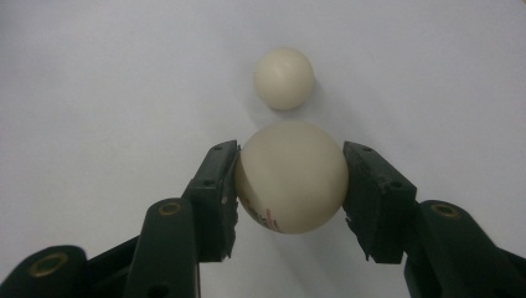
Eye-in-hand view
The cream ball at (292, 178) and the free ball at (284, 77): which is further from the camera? the free ball
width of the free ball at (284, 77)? roughly 3.8 centimeters
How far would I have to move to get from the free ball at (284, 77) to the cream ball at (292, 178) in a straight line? roughly 10.4 centimeters
